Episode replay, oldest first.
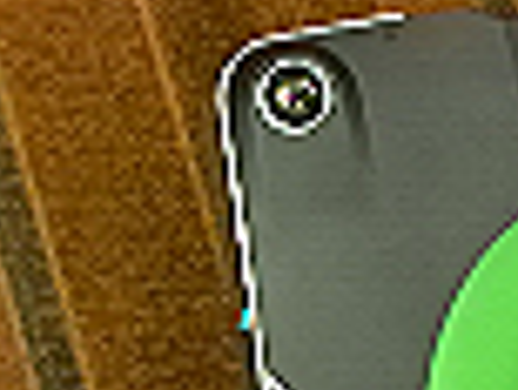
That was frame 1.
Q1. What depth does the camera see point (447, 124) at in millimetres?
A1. approx. 444 mm

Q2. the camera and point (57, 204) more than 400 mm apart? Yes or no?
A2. yes

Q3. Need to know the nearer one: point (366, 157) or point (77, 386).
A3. point (366, 157)

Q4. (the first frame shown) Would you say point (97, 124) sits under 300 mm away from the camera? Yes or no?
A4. no

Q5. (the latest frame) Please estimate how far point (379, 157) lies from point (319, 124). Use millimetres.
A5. approx. 51 mm

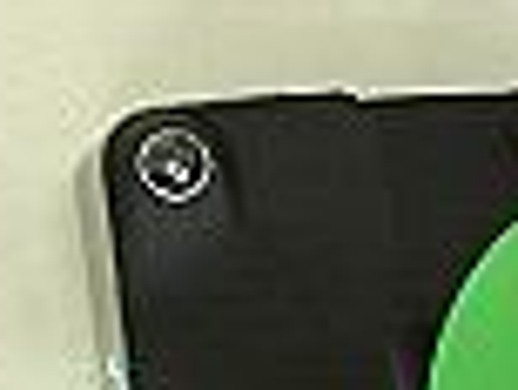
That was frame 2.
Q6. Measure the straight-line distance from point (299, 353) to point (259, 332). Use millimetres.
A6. approx. 33 mm

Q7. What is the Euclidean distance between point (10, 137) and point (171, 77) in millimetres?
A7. approx. 199 mm

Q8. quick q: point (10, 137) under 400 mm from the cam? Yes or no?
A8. no

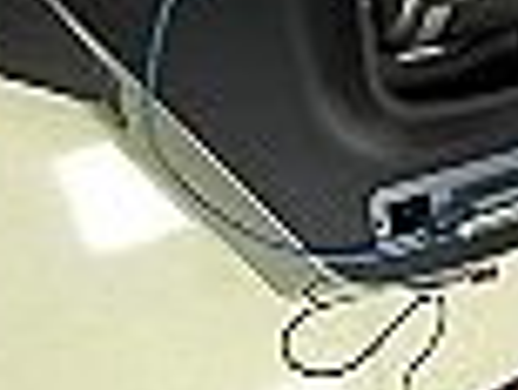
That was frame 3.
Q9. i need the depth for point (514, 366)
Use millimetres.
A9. approx. 1006 mm

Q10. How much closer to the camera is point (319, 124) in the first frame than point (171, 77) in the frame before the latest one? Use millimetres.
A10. 357 mm

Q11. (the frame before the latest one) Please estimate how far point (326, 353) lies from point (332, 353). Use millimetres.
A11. approx. 5 mm

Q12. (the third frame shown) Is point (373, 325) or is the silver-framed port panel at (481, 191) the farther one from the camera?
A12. point (373, 325)

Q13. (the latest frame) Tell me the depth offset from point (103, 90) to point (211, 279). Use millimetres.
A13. approx. 335 mm

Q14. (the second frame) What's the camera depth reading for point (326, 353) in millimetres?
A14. approx. 441 mm

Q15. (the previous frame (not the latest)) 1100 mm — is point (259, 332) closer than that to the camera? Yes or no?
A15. yes

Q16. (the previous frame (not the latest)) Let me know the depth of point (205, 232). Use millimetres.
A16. approx. 467 mm

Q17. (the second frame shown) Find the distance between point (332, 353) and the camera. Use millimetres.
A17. approx. 441 mm

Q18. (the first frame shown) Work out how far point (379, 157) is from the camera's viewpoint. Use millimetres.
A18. approx. 445 mm

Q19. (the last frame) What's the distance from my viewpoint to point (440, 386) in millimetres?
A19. approx. 955 mm

